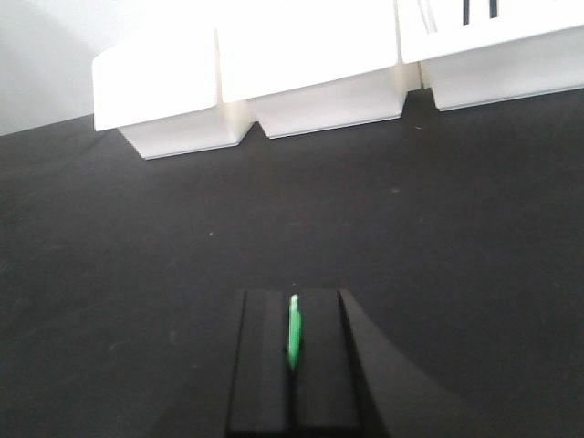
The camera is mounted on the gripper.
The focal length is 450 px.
Measured from the camera, the spot at [557, 116] is 29.9 centimetres away.
Measured from the camera, the spot at [51, 146] is 70.0 centimetres away.
Measured from the camera, the spot at [125, 188] is 45.9 centimetres away.
Measured from the camera, the spot at [249, 375] is 8.0 centimetres away.
Measured from the camera, the spot at [422, 182] is 29.3 centimetres away.
